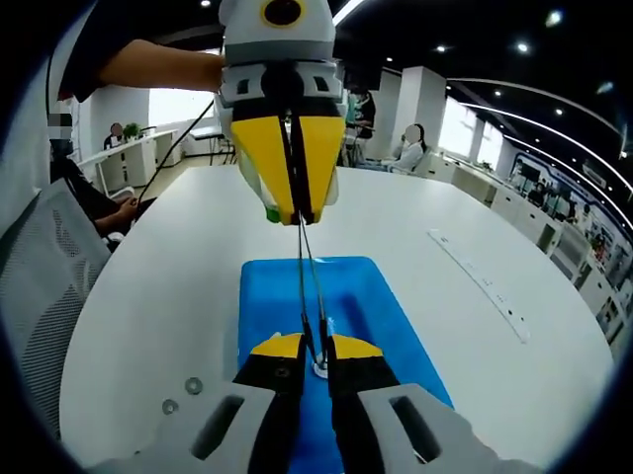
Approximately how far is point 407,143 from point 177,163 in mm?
4002

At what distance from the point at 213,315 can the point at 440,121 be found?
4682mm

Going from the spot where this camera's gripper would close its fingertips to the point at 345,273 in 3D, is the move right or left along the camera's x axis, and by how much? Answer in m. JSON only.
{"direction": "right", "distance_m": 0.023}

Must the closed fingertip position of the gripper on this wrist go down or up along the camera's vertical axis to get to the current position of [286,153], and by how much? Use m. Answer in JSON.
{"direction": "up", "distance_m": 0.099}

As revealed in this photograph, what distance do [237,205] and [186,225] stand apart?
4.36 inches

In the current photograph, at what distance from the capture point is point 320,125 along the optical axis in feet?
0.290

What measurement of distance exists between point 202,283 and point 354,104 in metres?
1.909

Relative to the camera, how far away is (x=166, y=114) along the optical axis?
2789 millimetres

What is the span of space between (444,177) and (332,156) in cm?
318.3

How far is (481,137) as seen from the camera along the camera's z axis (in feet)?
12.762

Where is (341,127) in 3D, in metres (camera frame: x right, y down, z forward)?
(0.011, -0.055, 0.090)

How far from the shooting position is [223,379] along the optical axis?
127 mm

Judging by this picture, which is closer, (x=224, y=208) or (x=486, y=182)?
(x=224, y=208)

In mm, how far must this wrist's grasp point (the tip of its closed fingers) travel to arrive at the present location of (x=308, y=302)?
84

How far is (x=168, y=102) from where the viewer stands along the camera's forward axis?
8.727 feet

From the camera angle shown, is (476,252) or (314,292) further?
(476,252)

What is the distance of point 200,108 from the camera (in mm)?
2996

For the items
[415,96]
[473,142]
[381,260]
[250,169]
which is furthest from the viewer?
[473,142]

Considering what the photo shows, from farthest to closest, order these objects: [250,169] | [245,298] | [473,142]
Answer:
[473,142], [245,298], [250,169]

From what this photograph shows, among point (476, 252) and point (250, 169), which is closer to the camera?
point (250, 169)

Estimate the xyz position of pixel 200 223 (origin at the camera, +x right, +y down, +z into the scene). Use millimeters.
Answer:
(-200, -30, 312)

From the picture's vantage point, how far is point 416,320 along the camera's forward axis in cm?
20.2

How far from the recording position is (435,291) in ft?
0.799

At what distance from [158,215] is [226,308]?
0.278 metres

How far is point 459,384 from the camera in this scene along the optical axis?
0.428ft

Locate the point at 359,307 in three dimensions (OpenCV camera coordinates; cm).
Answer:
(4.2, 6.8, 20.4)

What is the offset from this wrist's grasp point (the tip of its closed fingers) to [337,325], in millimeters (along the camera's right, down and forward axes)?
(14, 20, 64)
